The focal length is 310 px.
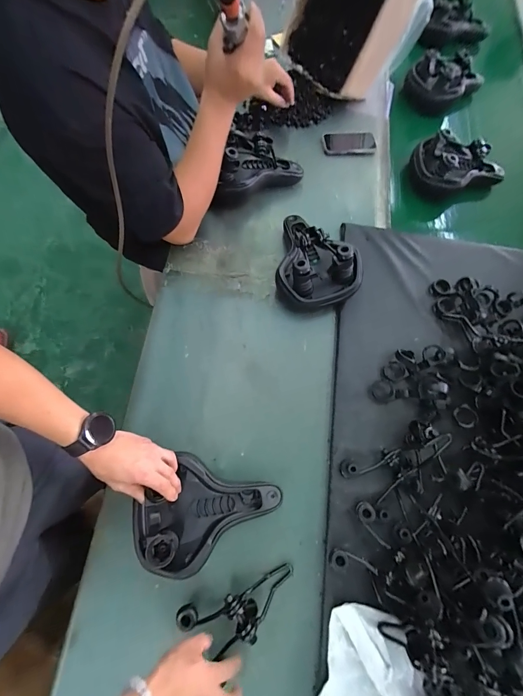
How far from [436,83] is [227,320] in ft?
3.119

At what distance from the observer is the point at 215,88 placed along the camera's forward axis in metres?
0.570

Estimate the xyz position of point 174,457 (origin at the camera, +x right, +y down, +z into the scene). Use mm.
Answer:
(-143, 180, 501)

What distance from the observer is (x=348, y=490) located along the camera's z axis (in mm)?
582

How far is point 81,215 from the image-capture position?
5.944 feet

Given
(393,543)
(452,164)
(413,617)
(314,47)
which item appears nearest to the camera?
(413,617)

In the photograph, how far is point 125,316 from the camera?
1494 mm

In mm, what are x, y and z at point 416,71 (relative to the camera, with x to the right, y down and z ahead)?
(469, -839, 945)

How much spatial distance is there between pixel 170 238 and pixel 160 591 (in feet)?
2.262

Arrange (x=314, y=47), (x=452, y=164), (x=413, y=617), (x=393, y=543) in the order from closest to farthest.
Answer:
1. (x=413, y=617)
2. (x=393, y=543)
3. (x=452, y=164)
4. (x=314, y=47)

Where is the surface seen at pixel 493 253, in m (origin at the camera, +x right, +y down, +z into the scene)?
(0.576, -0.234, 0.773)

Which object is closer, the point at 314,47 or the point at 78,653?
the point at 78,653

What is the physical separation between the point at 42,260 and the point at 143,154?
4.089 feet

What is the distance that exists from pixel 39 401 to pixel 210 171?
560 millimetres

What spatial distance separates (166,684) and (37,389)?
40.3 cm

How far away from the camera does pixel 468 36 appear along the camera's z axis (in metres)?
1.025

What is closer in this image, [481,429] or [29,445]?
[29,445]

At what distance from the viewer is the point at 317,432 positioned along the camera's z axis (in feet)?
2.044

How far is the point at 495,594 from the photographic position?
40.8cm

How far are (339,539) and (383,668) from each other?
0.178 meters

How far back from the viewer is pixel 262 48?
506 mm

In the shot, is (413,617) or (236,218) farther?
(236,218)

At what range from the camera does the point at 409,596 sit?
1.566 ft
